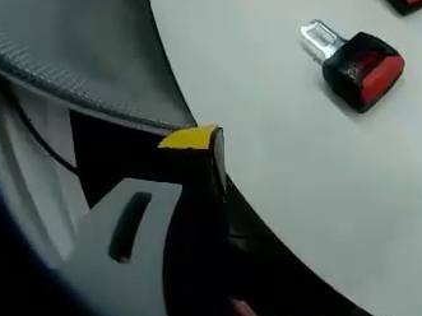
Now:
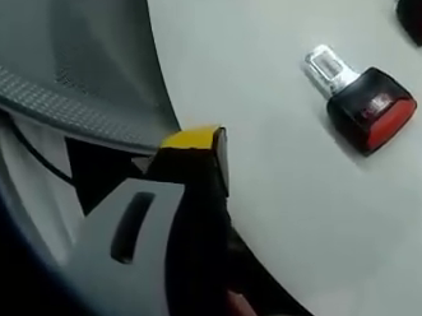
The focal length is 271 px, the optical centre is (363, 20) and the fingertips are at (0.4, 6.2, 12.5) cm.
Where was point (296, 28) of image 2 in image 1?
[289, 11]
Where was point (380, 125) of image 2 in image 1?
[372, 79]
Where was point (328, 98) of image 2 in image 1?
[322, 63]
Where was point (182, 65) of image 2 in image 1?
[187, 55]
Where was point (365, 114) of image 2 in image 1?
[357, 69]
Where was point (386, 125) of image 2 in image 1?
[378, 79]
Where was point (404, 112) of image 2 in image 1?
[394, 68]
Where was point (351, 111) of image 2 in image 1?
[345, 68]
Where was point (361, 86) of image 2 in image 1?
[352, 47]
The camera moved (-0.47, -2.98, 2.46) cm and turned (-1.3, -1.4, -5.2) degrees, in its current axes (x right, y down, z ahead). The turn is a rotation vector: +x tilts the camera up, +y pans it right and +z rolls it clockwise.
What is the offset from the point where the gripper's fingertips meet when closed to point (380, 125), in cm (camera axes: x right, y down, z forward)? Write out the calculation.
In image 1: (372, 79)
Lens distortion: too large to triangulate
Depth by eye: about 17.0 cm
Right of the camera: about 1.1 cm
Down from the camera: about 7.0 cm
From the fingertips = (right, down, depth) - fingertips = (1.1, 7.0, 17.0) - (0.4, 6.2, 12.5) = (0.7, 0.8, 4.5) cm
Between the fingers? no
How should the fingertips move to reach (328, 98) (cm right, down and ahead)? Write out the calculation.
In image 1: (322, 63)
Lens distortion: small
Corrected for the turn = (322, 63) rotated by (1.3, 1.4, 5.2) degrees = (325, 53)
Shift in y = 53 - 98 = -45 px
Pixels from centre = 53 - 20 = 33 px
Depth = (focal length * move down - pixels from centre * move ahead) / shift = (271 * (-2.98) - 33 * 2.46) / (-45) = (-807.58 - 81.18) / (-45) = -888.76 / (-45) = 19.8 cm
Right of the camera: about -2.7 cm
Down from the camera: about 6.0 cm
From the fingertips = (right, down, depth) - fingertips = (-2.7, 6.0, 19.8) - (0.4, 6.2, 12.5) = (-3.1, -0.2, 7.3) cm
Between the fingers? no
